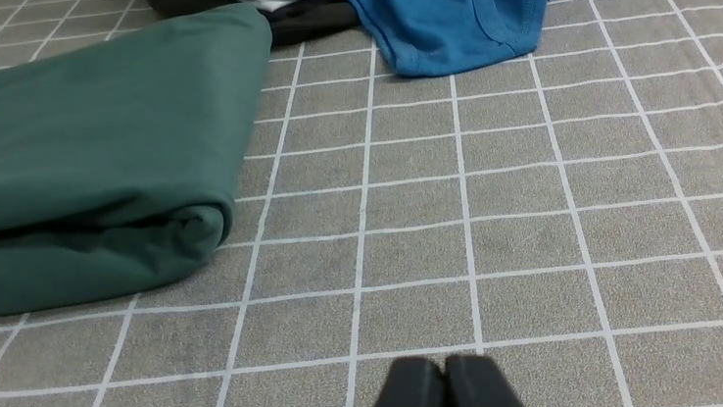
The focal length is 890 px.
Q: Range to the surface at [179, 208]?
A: The camera is 38.7 centimeters from the surface at [179, 208].
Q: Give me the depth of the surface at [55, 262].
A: The surface at [55, 262] sits about 39.1 centimeters away.
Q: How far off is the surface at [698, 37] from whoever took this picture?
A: Roughly 52.1 centimeters from the viewpoint.
